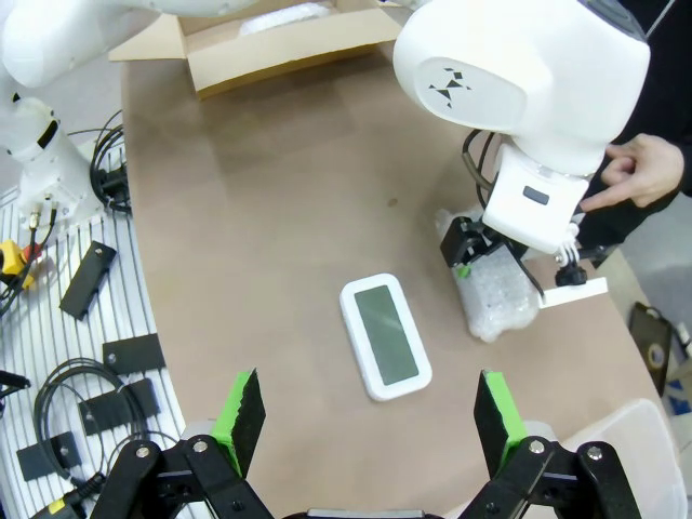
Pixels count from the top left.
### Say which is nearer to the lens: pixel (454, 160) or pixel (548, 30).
pixel (548, 30)

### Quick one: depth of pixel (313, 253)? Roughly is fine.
20 inches

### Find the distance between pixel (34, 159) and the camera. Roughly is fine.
21 inches

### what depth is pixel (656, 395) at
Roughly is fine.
17 inches

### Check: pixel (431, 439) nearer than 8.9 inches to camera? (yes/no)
no

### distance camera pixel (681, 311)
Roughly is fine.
57 inches

